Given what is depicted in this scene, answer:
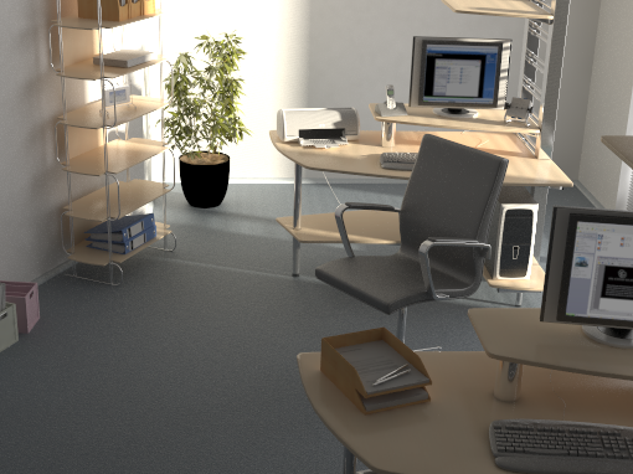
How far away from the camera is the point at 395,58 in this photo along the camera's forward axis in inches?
295

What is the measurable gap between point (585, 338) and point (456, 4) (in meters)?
2.86

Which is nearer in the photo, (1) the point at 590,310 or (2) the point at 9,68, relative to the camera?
(1) the point at 590,310

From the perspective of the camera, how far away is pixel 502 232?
224 inches

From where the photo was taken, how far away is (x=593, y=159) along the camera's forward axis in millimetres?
7546

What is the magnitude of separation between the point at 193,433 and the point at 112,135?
2.45 m

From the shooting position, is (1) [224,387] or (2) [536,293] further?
(2) [536,293]

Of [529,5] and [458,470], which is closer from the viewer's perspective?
[458,470]

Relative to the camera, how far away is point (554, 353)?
3.31m

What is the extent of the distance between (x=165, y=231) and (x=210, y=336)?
1.16 m

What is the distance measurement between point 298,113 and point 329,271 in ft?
4.75

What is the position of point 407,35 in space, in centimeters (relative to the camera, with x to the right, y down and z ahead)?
(61, -135, 743)

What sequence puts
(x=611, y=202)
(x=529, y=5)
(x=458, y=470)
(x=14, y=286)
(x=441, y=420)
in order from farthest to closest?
(x=611, y=202) > (x=529, y=5) > (x=14, y=286) > (x=441, y=420) > (x=458, y=470)

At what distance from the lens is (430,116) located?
5.97 metres

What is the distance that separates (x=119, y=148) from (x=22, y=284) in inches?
42.2

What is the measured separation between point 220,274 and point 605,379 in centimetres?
300

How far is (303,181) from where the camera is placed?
25.3 ft

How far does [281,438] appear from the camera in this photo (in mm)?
4492

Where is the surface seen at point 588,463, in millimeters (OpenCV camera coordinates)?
(744, 619, 2990)

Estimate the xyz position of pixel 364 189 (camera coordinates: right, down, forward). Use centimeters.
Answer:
(33, -33, 763)

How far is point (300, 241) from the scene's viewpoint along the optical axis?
5870mm

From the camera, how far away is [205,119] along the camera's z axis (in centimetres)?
753

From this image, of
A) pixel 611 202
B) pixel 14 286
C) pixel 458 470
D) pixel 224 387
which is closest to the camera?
pixel 458 470
